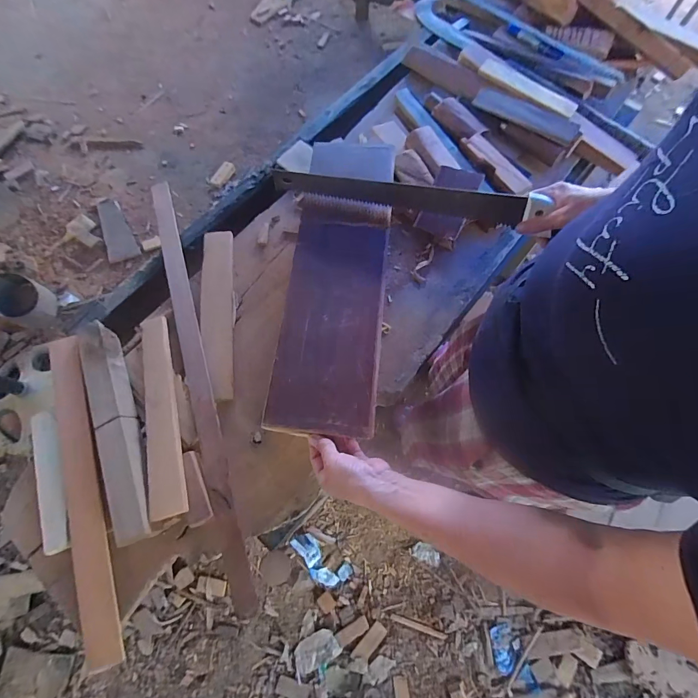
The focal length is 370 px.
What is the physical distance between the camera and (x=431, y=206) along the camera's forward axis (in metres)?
0.56

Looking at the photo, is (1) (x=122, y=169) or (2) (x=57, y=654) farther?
(1) (x=122, y=169)

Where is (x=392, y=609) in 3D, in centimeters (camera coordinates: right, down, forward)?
(13.0, 78.5, 110.1)

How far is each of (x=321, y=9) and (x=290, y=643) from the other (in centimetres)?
295.7

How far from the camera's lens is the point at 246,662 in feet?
3.46

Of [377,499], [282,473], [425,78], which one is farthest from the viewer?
[425,78]

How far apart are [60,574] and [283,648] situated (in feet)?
2.67

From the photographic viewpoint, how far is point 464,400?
456 millimetres

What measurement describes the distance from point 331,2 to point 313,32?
0.991ft

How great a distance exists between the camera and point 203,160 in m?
1.68

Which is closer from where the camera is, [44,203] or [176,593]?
[176,593]

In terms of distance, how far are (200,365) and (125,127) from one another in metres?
1.81

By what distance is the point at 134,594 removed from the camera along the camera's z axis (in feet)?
1.68

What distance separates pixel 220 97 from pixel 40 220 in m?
1.00

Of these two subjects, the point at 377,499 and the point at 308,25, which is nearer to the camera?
the point at 377,499

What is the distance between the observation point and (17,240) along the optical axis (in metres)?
1.54

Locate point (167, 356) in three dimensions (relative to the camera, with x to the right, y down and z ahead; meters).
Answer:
(-0.301, 0.014, 0.606)

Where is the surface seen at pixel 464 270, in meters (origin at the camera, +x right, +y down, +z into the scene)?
(0.210, -0.142, 0.667)

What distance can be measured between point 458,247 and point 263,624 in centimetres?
118.3

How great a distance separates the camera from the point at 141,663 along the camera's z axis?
1.05 m

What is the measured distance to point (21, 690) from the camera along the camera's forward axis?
1.02 metres

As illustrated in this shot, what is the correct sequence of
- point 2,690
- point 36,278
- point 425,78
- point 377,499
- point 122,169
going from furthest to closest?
point 122,169
point 36,278
point 2,690
point 425,78
point 377,499

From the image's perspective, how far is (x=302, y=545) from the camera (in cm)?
113.5
